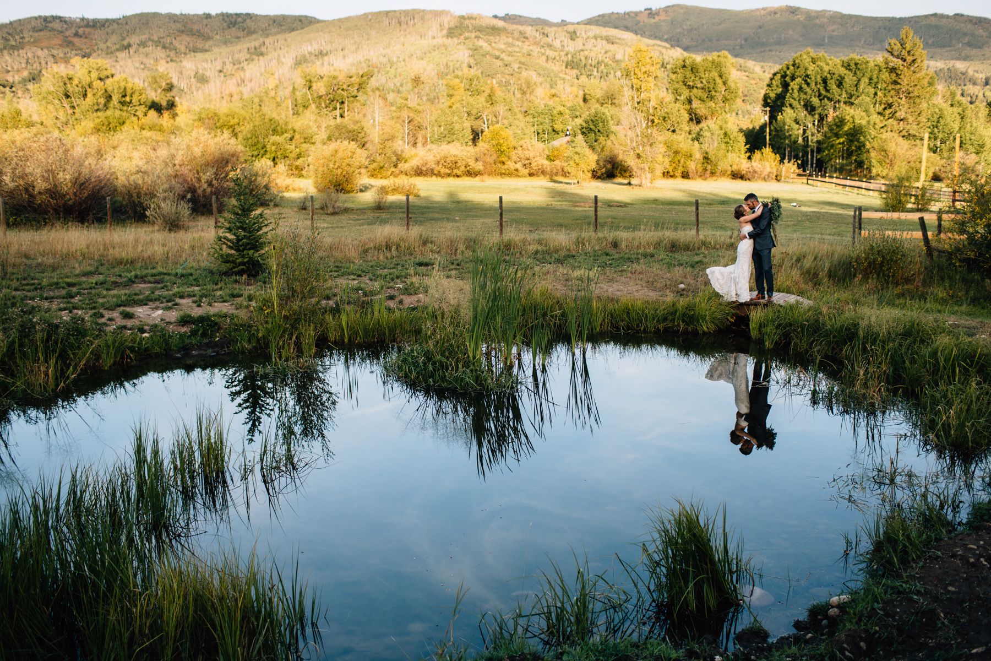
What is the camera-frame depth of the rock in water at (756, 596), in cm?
427.0
